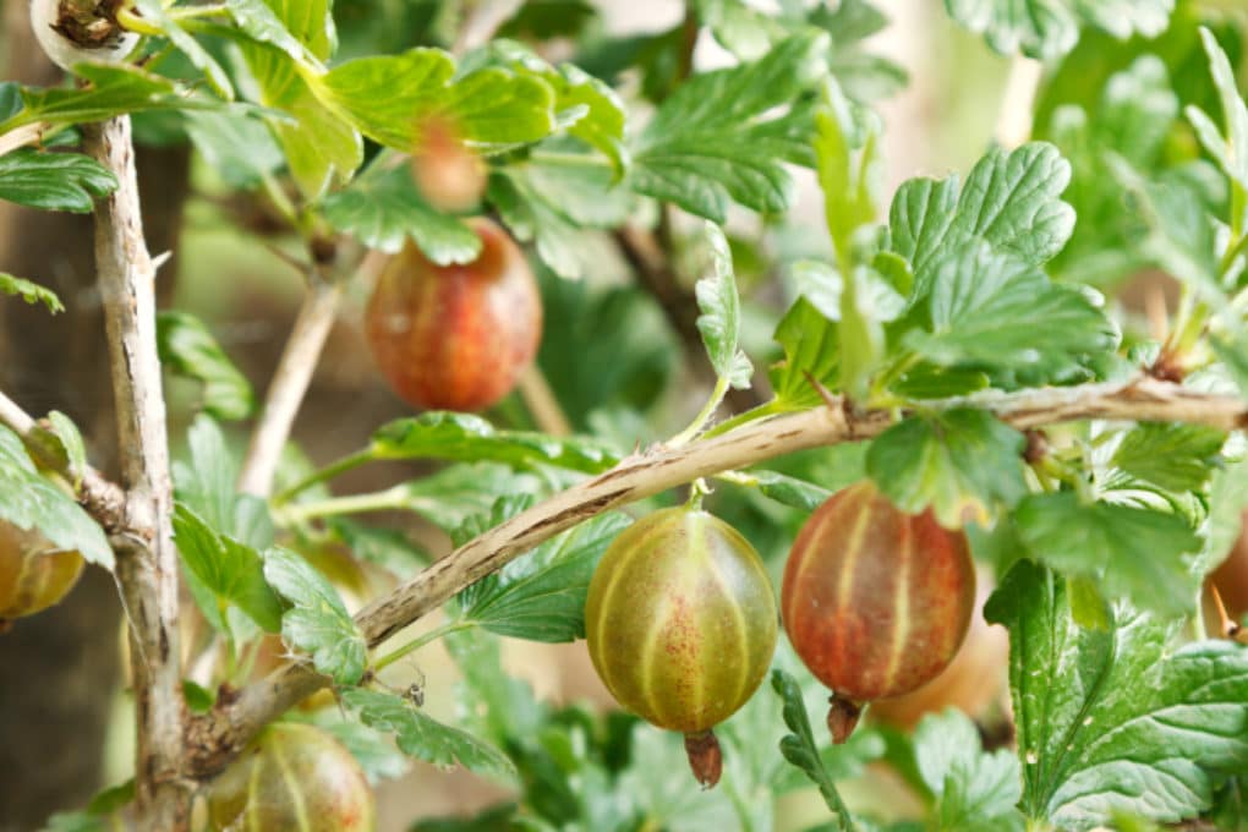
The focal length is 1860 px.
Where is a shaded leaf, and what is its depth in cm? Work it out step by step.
Position in the image: (316, 618)
Edges: (272, 549), (357, 682)
Size in pixels = √((357 − 272)² + (682 − 549)²) = 158 px
Real size ≈ 1.5 cm
Distance from the camera = focal length × real size / size in pixels = 1860 × 1.5 / 158 = 17.7 cm
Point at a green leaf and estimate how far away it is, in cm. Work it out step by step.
Position in the image: (485, 443)
Edges: (375, 433), (617, 458)
Size in pixels = √((617 − 375)² + (458 − 433)²) = 243 px
Real size ≈ 2.8 cm
Distance from the camera = focal length × real size / size in pixels = 1860 × 2.8 / 243 = 21.4 cm
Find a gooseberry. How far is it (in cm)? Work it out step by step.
Position in the image: (683, 625)
Edges: (668, 510), (702, 784)
Size in pixels = √((702 − 668)² + (784 − 510)²) = 276 px
Real size ≈ 2.6 cm
Distance from the camera = focal length × real size / size in pixels = 1860 × 2.6 / 276 = 17.5 cm
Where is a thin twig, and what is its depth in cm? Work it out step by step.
Position in the image: (296, 378)
Edges: (244, 491), (371, 251)
Size in pixels = √((371 − 244)² + (491 − 251)²) = 272 px
Real size ≈ 3.5 cm
Distance from the camera = focal length × real size / size in pixels = 1860 × 3.5 / 272 = 23.9 cm
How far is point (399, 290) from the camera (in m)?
0.253
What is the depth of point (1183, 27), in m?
0.305
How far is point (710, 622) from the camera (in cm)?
17.5
